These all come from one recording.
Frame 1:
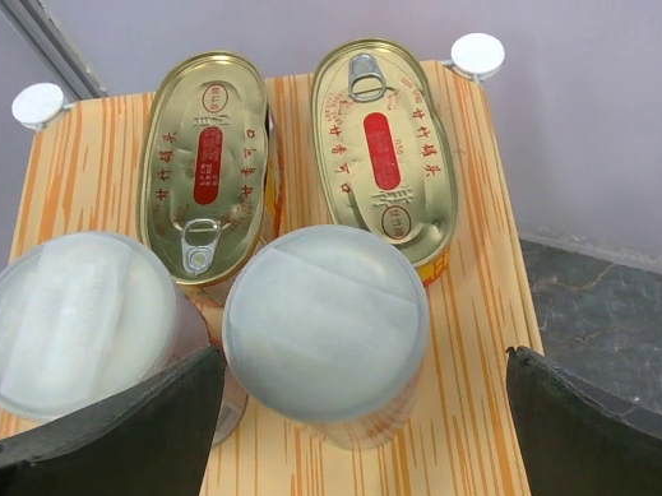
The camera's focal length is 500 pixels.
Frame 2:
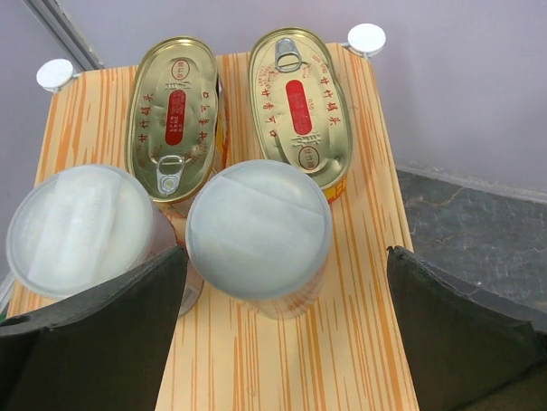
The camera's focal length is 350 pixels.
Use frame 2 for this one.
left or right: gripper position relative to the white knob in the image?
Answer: Left
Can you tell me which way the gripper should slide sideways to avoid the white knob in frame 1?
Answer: Left
